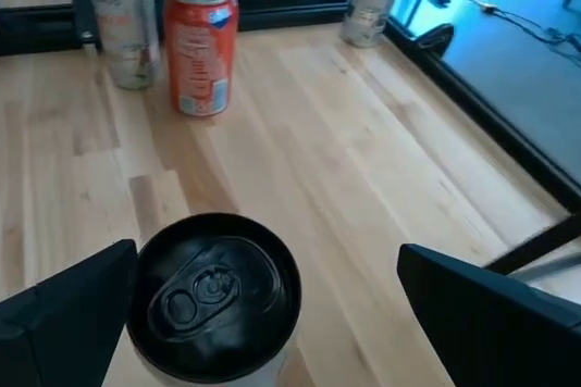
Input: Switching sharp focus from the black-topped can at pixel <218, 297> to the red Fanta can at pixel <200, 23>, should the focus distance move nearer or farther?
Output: Farther.
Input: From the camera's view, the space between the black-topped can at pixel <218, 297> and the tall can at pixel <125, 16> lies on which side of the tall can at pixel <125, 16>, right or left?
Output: Right.
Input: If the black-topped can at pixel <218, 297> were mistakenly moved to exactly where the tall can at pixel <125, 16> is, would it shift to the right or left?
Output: Left.
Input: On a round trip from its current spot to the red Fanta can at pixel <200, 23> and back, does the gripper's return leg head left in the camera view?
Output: No.
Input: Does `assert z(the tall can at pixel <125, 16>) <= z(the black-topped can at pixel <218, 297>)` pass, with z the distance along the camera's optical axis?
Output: No.
